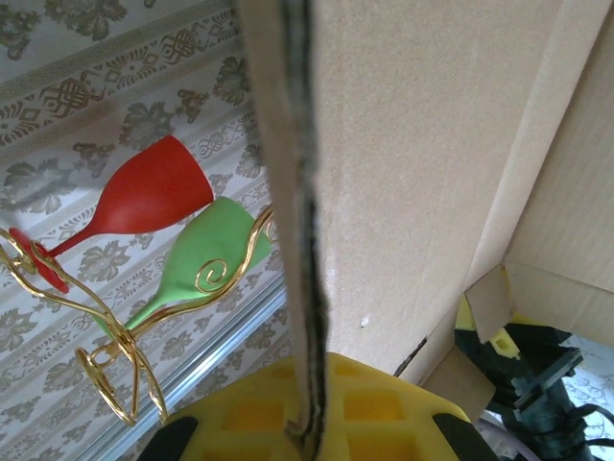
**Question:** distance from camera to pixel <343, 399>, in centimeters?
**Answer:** 7.1 centimeters

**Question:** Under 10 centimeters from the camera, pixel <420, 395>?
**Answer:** yes

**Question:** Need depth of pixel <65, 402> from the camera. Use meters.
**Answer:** 0.582 meters

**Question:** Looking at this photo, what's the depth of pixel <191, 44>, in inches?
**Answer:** 17.2 inches

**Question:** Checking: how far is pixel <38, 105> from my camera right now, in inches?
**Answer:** 14.1 inches

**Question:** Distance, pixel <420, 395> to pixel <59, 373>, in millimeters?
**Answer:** 639 millimeters

